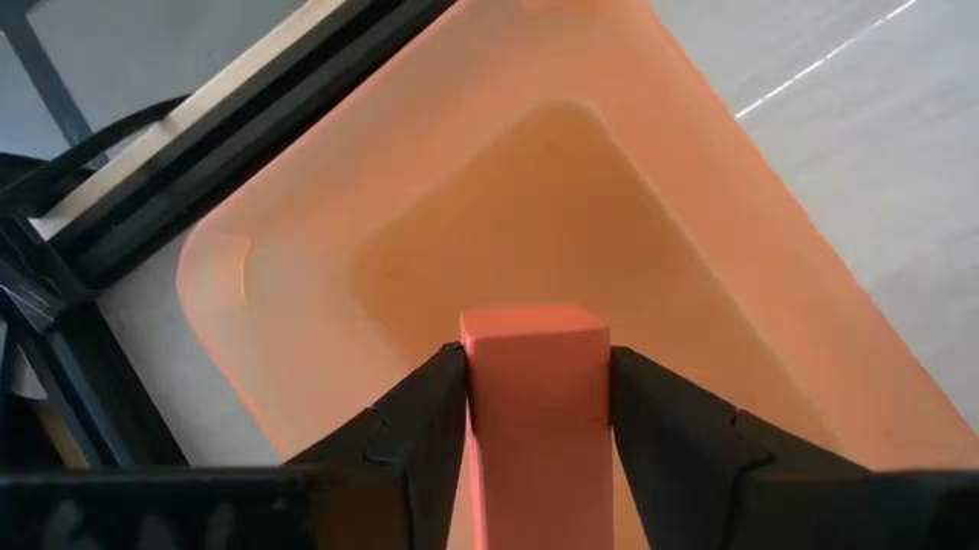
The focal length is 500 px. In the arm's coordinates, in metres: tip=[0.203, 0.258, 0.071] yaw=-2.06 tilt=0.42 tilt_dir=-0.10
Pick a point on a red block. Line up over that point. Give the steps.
Red block: pixel (534, 387)
Going straight down, the gripper lands at: (539, 365)
Gap right in the picture ≈ 0.000 m
Gap up in the picture ≈ -0.002 m
Picture right, in the arm's axes = (cos(yaw), sin(yaw)) = (cos(-2.06), sin(-2.06)) = (-0.470, -0.883)
Picture up, in the arm's axes = (-sin(yaw), cos(yaw)) = (0.883, -0.470)
Move = gap right × picture right + gap up × picture up = 0.000 × (-0.470, -0.883) + (-0.002) × (0.883, -0.470) = (-0.002, 0.001) m
Goal = tip + move = (0.203, 0.258) + (-0.002, 0.001) = (0.201, 0.259) m
Distance to move = √((-0.002)² + 0.001²) = 0.002 m
Lined up to begin with (within 0.02 m)? 0.002 < 0.02, so yes
